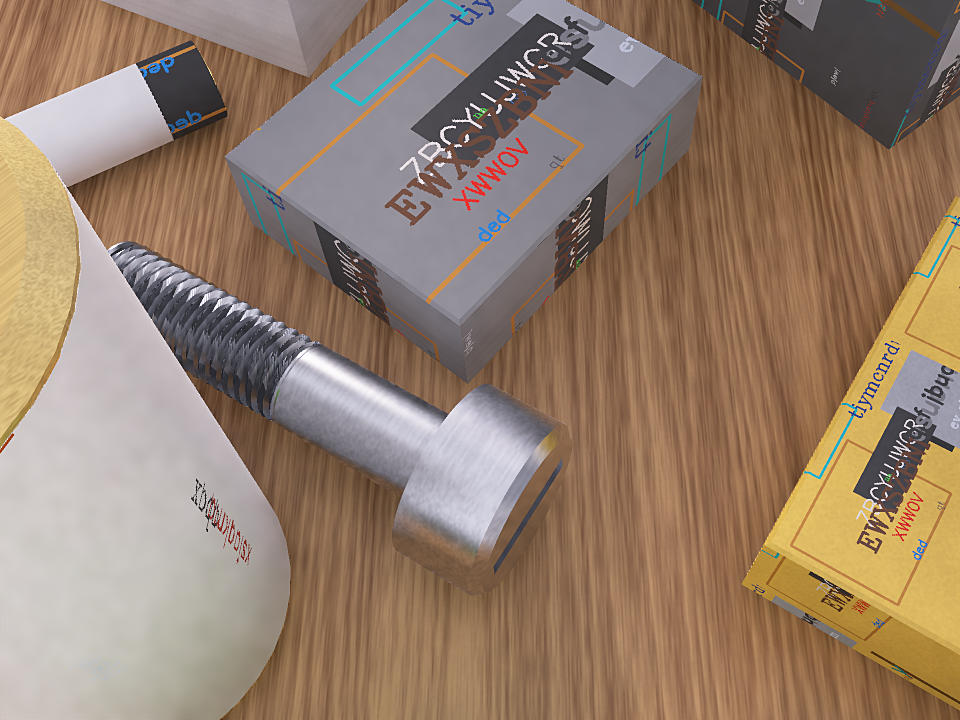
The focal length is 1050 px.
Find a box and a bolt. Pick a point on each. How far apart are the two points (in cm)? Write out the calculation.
Box: at (466, 163), depth ≈ 23.6 cm
Bolt: at (372, 424), depth ≈ 20.5 cm
Offset in the image plane ≈ 6.0 cm
Depth offset = 23.6 - 20.5 = 3.1 cm
Distance = √(offset in the image plane² + depth offset²) = √(6.0² + 3.1²) = 6.8 cm
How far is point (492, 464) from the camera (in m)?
0.190
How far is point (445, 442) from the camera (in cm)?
19.2
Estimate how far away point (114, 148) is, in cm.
26.4
